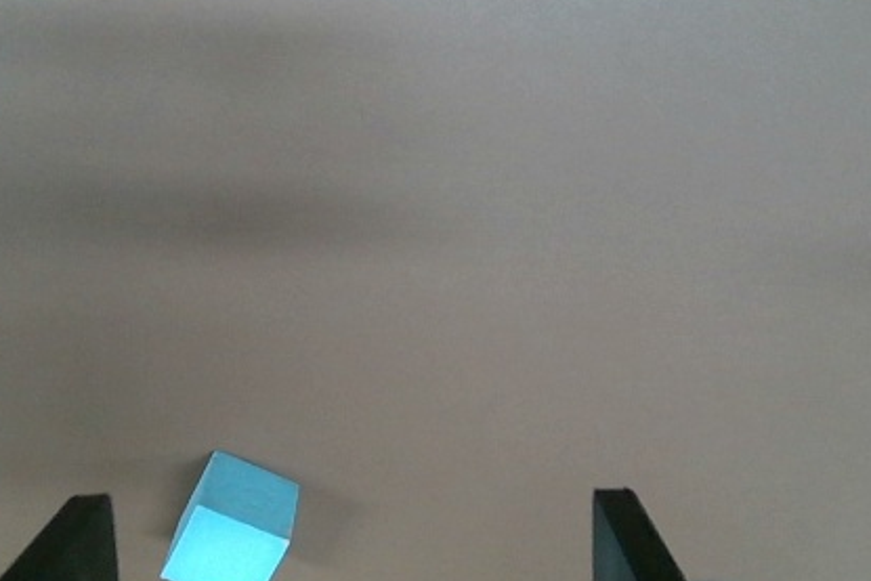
Report the distance the light blue cube lies ahead of the fingertips along the gripper's heading.
30.4cm.
From the hand camera, give the light blue cube's vertical offset from the gripper centerline.
17.9cm down.
Check whether the light blue cube lies right of the TCP.
No.
